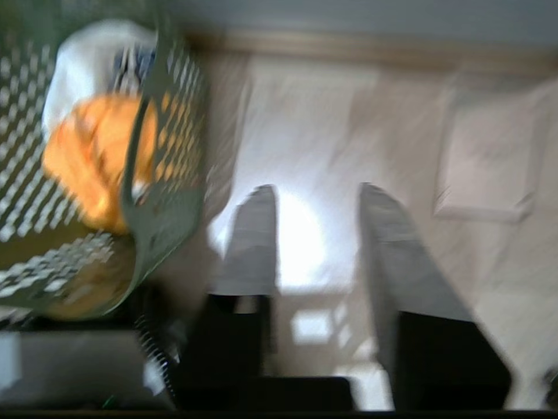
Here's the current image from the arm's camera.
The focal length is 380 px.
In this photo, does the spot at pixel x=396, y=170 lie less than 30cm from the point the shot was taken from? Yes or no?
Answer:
no
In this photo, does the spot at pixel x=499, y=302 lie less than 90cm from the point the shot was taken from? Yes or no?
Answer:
yes
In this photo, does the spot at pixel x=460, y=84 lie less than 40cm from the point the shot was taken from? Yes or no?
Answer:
no
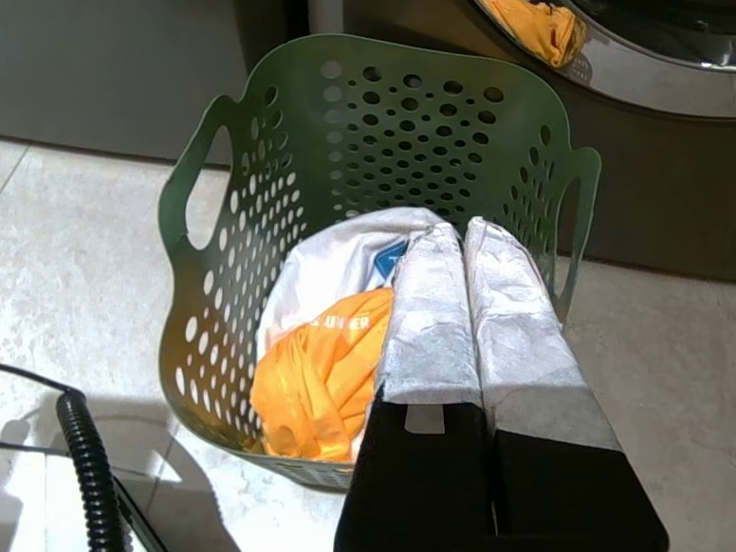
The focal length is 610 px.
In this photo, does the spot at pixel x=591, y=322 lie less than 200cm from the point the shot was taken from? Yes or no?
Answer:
yes
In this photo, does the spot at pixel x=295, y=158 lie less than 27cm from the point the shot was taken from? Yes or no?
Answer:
no
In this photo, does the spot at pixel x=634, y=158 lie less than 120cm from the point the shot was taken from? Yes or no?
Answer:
yes
